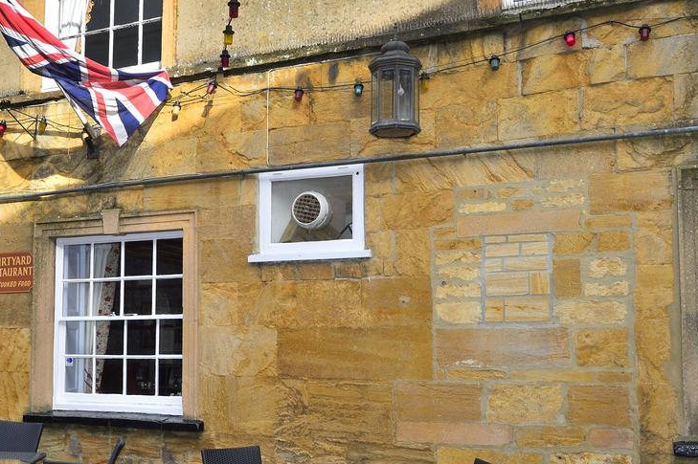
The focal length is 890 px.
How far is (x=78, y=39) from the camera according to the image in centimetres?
879

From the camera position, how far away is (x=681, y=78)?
6190 millimetres

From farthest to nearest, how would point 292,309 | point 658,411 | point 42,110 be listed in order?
point 42,110, point 292,309, point 658,411

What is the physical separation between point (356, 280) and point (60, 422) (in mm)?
3204

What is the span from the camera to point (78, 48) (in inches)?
346

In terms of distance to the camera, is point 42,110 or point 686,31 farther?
point 42,110

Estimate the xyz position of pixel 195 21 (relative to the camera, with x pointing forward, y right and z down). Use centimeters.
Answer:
(795, -137, -187)

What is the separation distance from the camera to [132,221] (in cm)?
800

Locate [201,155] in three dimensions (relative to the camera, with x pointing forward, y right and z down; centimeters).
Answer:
(772, -129, -67)

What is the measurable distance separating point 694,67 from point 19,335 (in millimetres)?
6222

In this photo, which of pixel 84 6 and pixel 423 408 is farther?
pixel 84 6

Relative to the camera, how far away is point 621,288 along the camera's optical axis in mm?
6164

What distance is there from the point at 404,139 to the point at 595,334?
201 centimetres

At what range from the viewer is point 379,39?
23.3ft

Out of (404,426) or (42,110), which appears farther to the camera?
(42,110)

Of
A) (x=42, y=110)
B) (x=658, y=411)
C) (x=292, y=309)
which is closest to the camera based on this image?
(x=658, y=411)

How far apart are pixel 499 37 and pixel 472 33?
20cm

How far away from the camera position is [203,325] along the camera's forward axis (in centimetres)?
751

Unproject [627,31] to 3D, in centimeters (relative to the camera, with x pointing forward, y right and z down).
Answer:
(636, 190, -137)

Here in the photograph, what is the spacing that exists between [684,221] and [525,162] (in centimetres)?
114

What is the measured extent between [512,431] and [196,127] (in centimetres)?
370

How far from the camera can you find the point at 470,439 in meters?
6.45

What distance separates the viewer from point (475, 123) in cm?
672
